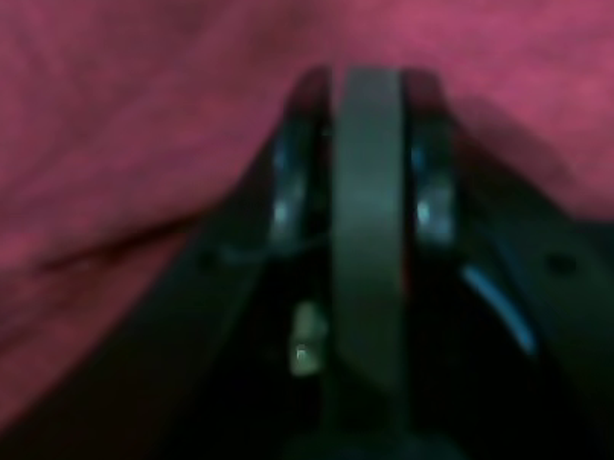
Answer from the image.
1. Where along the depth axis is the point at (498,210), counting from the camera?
8.9 centimeters
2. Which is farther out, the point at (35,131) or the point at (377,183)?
the point at (35,131)
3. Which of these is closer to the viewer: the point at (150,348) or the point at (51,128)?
the point at (150,348)
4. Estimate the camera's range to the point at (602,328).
7.2 centimeters
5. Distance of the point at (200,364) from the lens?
7.2 centimeters
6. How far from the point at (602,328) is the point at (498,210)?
2.1 centimeters
